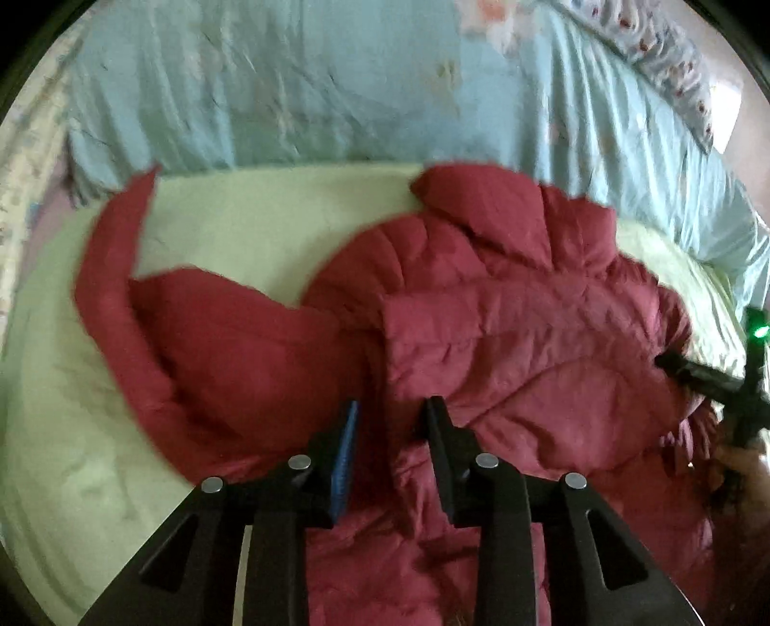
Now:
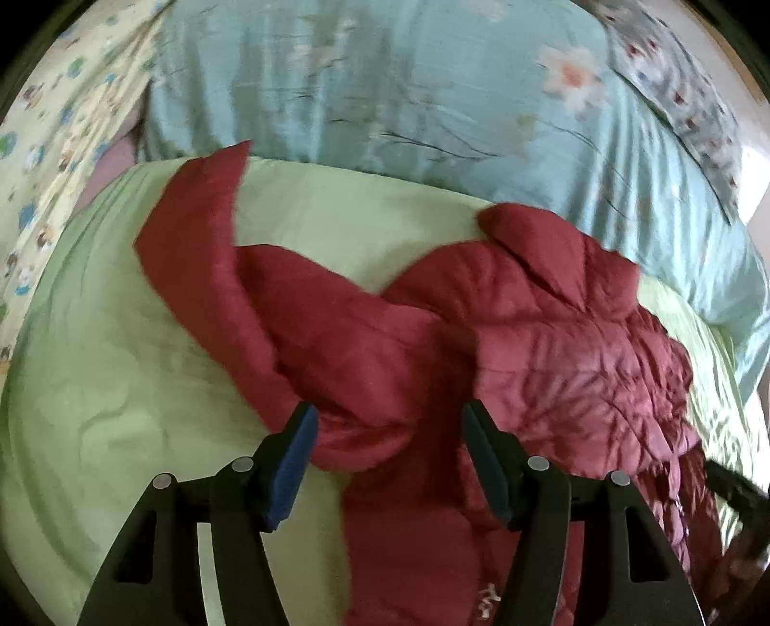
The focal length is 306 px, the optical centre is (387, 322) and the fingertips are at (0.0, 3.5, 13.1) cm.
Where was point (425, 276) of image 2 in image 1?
[342, 264]
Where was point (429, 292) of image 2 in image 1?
[344, 281]
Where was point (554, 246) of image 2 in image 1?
[503, 203]
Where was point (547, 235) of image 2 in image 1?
[492, 192]
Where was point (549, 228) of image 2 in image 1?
[494, 183]
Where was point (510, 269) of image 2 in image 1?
[448, 237]
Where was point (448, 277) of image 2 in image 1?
[368, 260]
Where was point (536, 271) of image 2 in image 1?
[481, 234]
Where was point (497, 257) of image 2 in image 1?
[430, 227]
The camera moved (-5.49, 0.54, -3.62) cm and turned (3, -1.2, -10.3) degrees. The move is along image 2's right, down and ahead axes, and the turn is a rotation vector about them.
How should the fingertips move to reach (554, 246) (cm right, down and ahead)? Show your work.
Match in image 1: (503, 203)
Lens distortion: too large to triangulate
Depth by eye ≈ 26.0 cm
Right of the camera ≈ 16.4 cm
Down from the camera ≈ -7.4 cm
Offset = (right, down, depth) - fingertips = (16.4, -7.4, 26.0) - (0.0, 3.5, 13.1) = (16.4, -10.9, 12.9) cm
If I closed now, would that point be between the fingertips? no
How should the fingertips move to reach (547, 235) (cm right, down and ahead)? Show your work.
Match in image 1: (492, 192)
Lens distortion: too large to triangulate
Depth by eye ≈ 26.1 cm
Right of the camera ≈ 15.7 cm
Down from the camera ≈ -8.5 cm
Offset = (right, down, depth) - fingertips = (15.7, -8.5, 26.1) - (0.0, 3.5, 13.1) = (15.7, -12.0, 13.0) cm
If I closed now, would that point be between the fingertips? no
